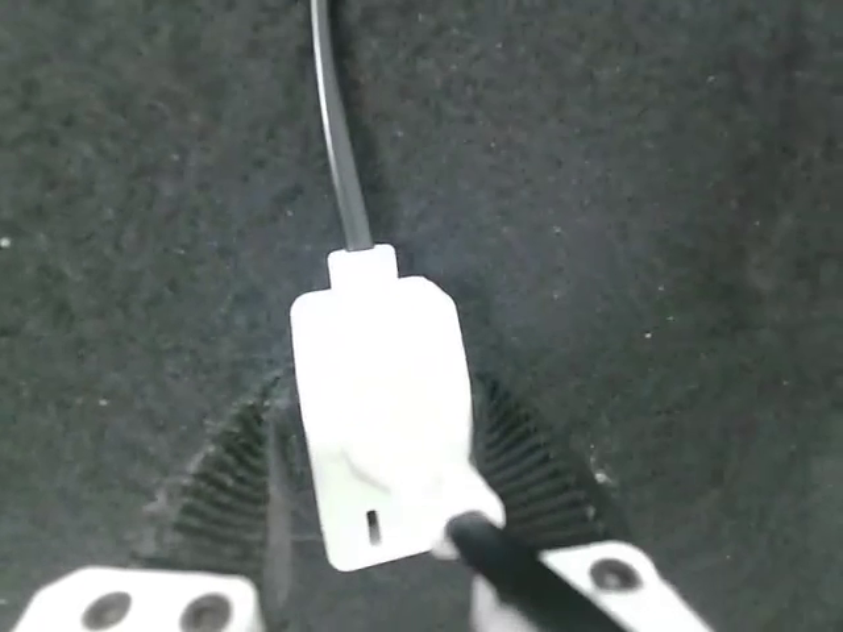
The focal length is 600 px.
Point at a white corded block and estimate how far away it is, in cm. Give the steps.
Pixel: (382, 368)
Endpoints: (304, 420), (469, 381)
Apparent size = √((469 - 304)² + (420 - 381)²) = 170 px
Actual size ≈ 2.9 cm
Distance = focal length × actual size / apparent size = 600 × 2.9 / 170 = 10.2 cm
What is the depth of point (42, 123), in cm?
10.1
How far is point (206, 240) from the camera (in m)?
0.11
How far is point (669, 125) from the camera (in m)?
0.11
